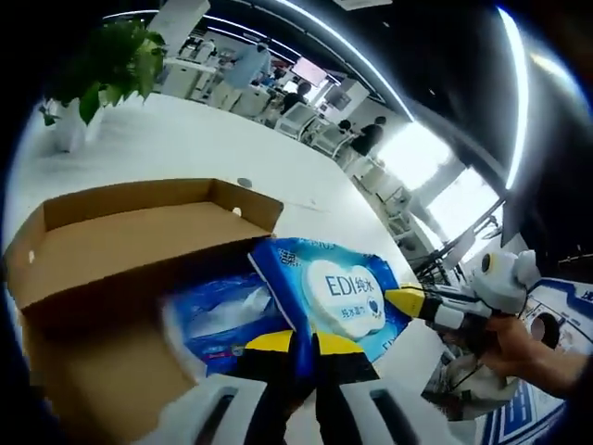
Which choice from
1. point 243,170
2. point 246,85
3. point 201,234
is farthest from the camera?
point 246,85

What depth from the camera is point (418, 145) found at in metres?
3.714

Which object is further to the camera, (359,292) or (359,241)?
(359,241)

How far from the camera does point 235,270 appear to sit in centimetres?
21.2

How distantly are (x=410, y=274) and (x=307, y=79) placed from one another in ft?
9.939

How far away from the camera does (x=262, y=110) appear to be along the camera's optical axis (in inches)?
92.16

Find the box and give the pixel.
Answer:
(111, 243)

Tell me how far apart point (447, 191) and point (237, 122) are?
14.423 feet

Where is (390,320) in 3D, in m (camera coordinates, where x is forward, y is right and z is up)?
(0.176, 0.087, -0.081)

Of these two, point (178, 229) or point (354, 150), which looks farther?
point (354, 150)

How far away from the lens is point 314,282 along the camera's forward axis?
133mm

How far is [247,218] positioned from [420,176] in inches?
184.01

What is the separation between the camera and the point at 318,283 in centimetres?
13.5

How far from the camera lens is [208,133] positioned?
477mm

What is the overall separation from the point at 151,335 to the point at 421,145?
517.9 cm

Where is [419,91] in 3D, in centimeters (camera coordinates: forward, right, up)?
(262.7, 235.5, 310.2)

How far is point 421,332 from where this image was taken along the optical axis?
18.50 inches

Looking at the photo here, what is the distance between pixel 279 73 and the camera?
3230mm
